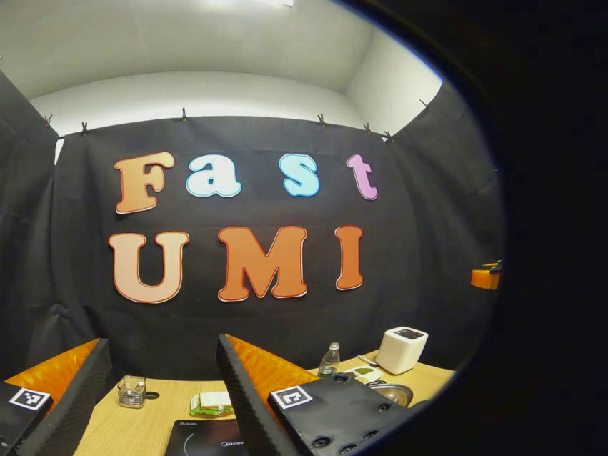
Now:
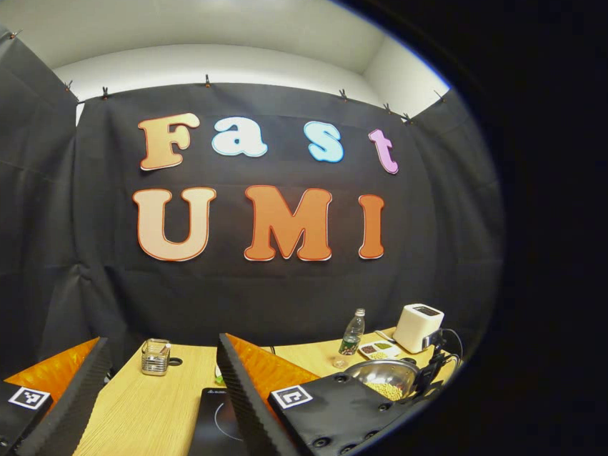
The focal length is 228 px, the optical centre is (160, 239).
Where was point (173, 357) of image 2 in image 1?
[150, 391]
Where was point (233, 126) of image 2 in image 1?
[208, 165]
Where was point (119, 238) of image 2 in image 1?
[97, 279]
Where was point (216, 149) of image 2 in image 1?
[190, 191]
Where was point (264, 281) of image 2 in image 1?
[239, 320]
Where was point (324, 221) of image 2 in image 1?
[299, 258]
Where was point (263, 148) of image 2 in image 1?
[237, 187]
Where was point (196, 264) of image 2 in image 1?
[171, 305]
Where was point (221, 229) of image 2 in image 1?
[195, 272]
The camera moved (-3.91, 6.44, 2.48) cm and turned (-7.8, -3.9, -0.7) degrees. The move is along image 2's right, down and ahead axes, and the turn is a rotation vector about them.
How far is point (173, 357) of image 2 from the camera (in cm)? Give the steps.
In image 1: (150, 391)
Lens distortion: too large to triangulate
Depth ~ 65.2 cm
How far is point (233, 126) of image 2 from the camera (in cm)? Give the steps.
In image 1: (208, 165)
Lens distortion: too large to triangulate
Depth ~ 81.6 cm
